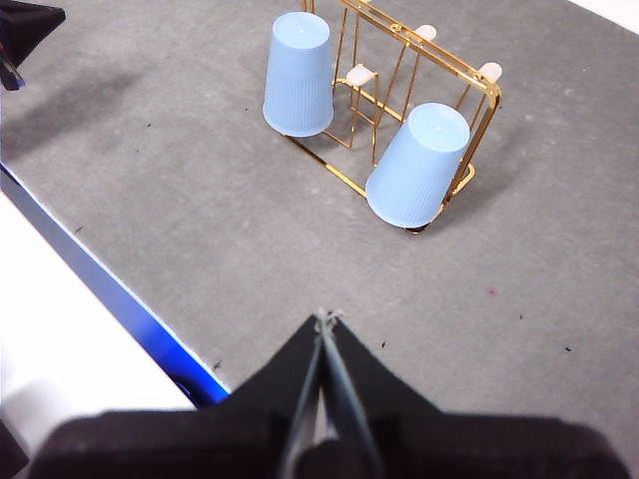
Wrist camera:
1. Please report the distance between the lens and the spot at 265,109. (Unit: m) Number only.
0.500
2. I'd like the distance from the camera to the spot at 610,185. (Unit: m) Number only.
0.554
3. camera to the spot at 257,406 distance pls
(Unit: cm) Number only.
7.9
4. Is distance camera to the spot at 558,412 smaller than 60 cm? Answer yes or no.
yes
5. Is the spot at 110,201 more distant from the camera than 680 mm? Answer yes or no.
no
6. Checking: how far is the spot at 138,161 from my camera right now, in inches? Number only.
20.9
